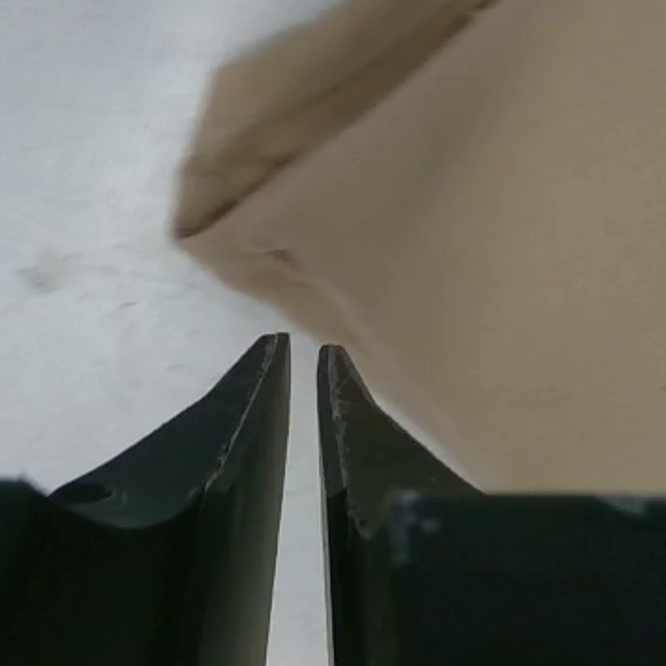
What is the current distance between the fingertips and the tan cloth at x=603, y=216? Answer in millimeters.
115 mm

